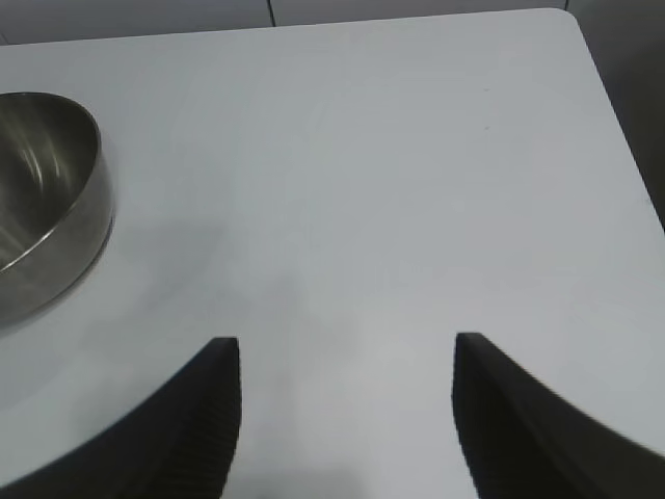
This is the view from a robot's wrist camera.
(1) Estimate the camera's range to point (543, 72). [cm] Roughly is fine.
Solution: 53 cm
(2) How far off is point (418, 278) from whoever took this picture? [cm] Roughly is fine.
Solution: 38 cm
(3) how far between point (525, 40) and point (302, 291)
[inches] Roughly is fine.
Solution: 15 in
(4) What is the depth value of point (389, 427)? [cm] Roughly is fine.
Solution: 31 cm
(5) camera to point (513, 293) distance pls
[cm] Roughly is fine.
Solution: 37 cm
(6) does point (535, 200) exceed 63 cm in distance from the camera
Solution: no
